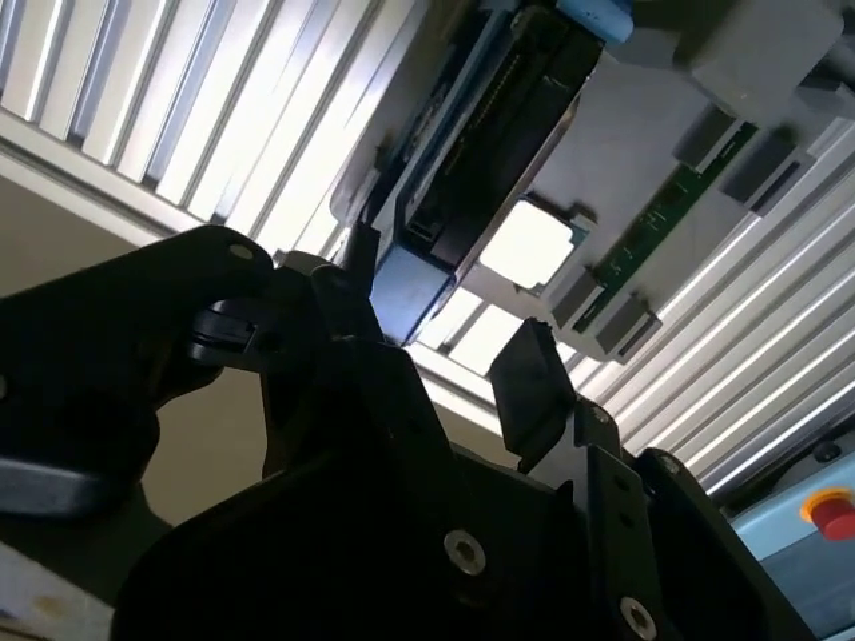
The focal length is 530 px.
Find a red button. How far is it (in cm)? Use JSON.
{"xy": [832, 514], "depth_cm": 35.6}
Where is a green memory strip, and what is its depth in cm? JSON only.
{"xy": [681, 192], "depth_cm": 28.2}
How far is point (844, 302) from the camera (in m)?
0.332
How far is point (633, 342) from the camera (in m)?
0.317
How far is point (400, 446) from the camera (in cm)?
7.6
